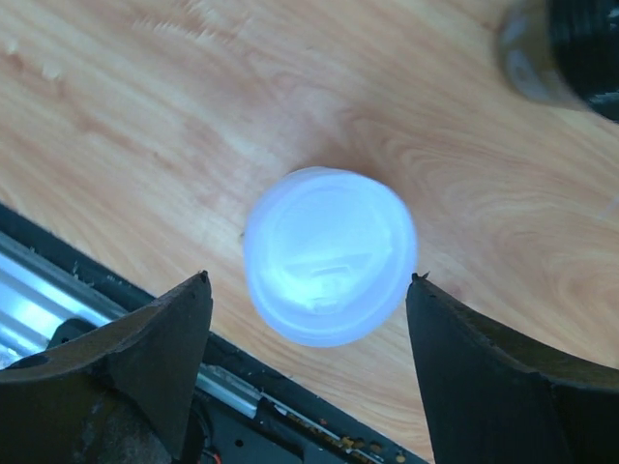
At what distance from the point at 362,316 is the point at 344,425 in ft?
0.441

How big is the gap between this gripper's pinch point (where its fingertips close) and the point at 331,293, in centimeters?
8.1

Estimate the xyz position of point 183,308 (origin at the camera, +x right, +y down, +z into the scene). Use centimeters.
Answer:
(-3.5, 2.2, 11.7)

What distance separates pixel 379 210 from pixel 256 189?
0.269 ft

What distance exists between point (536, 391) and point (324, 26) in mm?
222

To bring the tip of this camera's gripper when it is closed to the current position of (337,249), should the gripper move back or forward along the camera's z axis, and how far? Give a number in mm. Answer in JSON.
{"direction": "forward", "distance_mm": 74}

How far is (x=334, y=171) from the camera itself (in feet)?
0.689

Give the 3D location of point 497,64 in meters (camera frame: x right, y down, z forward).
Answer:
(0.106, -0.094, 0.233)

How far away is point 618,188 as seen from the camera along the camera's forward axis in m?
0.245

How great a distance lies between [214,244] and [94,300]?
0.347 feet

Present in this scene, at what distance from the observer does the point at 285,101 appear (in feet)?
0.808

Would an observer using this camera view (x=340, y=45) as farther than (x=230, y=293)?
No

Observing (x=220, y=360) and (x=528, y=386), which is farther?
(x=220, y=360)

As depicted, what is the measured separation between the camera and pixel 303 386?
0.293m

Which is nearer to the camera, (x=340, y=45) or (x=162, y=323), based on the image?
(x=162, y=323)

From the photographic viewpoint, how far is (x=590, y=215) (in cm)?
25.0

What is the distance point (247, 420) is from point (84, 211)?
184 millimetres

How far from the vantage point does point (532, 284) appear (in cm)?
26.3

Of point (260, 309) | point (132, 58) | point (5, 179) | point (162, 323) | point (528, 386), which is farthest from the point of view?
point (5, 179)

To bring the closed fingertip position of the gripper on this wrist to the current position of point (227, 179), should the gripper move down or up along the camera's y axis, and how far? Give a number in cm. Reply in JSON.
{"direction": "up", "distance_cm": 5.2}

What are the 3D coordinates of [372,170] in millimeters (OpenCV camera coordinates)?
(38, -37, 253)

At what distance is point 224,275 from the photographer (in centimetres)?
27.6

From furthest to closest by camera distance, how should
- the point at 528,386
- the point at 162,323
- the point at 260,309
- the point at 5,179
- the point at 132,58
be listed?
the point at 5,179, the point at 132,58, the point at 260,309, the point at 162,323, the point at 528,386

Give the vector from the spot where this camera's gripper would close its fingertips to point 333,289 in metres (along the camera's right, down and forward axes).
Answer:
(0.013, 0.012, 0.078)

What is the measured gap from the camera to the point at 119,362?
0.257ft

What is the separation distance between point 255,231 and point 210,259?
0.240 ft

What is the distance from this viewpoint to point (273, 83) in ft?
0.802
